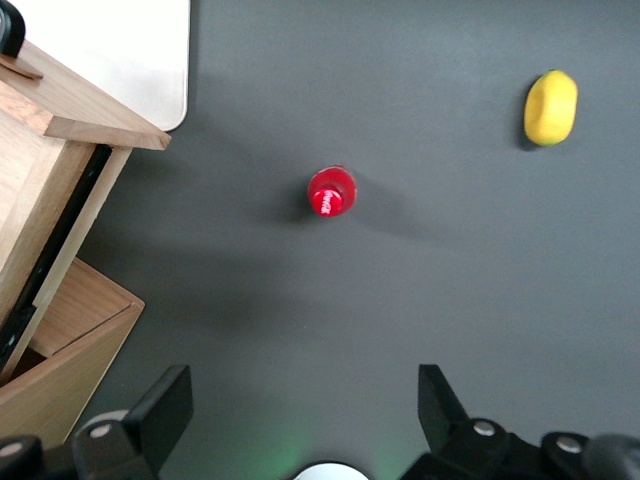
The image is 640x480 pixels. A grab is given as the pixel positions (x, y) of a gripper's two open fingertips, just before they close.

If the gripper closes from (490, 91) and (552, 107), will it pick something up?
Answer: No

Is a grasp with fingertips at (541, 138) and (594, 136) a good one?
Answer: No

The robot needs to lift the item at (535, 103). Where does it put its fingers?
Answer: [[510, 108], [581, 122]]

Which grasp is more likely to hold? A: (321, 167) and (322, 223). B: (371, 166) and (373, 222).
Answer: A

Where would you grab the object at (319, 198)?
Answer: [[292, 184], [366, 198]]

